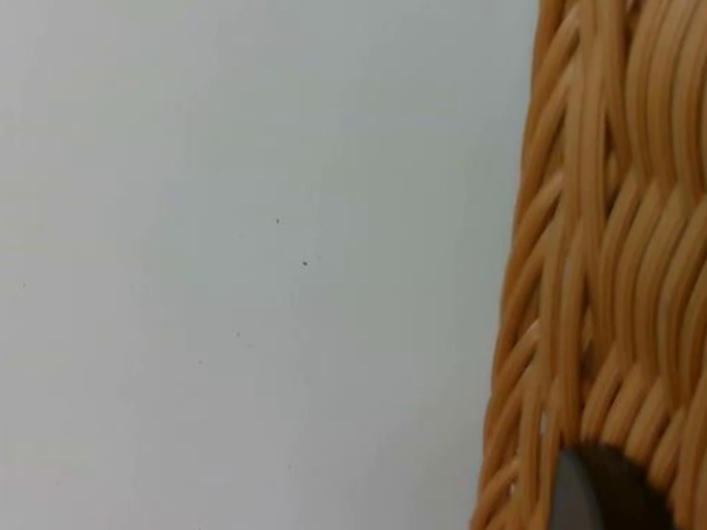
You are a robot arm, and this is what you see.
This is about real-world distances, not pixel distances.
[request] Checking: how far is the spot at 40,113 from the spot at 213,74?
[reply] Roughly 4 cm.
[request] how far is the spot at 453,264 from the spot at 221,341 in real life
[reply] Roughly 7 cm.
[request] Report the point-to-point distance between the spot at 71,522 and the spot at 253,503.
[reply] Roughly 5 cm.
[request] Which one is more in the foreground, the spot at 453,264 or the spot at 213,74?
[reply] The spot at 213,74.
